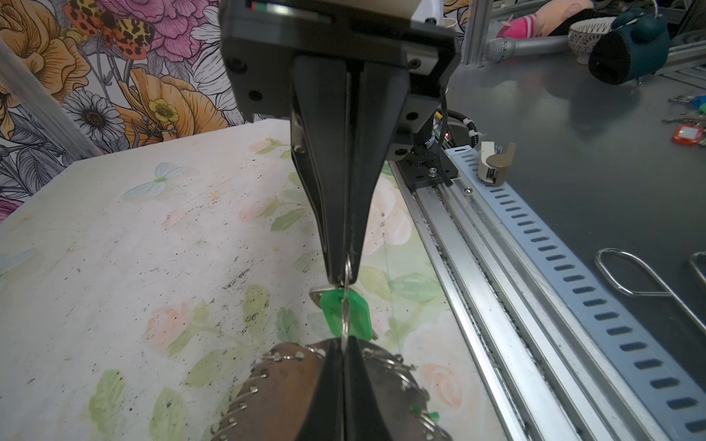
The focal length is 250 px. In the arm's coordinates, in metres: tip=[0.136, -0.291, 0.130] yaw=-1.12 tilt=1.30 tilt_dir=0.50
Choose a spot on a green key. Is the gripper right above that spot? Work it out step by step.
Green key: at (361, 326)
Going straight down, the gripper lands at: (374, 422)
Gap right in the picture ≈ 0.008 m (measured parallel to the ground, though from here the point appears left of the landing spot)
Gap up in the picture ≈ 0.010 m
Picture right, in the arm's axes = (cos(yaw), sin(yaw)) = (cos(-1.12), sin(-1.12)) = (0.436, -0.900)
Picture up, in the arm's axes = (-sin(yaw), cos(yaw)) = (0.900, 0.436)
Move = gap right * picture right + gap up * picture up = 0.008 * (0.436, -0.900) + 0.010 * (0.900, 0.436) = (0.012, -0.003) m
Target = tip + move = (0.136, -0.291) + (0.012, -0.003) = (0.148, -0.294) m
Distance to move = sqrt(0.012^2 + (-0.003)^2) = 0.012 m
Lined up (within 0.02 m)? 0.012 < 0.02, so yes
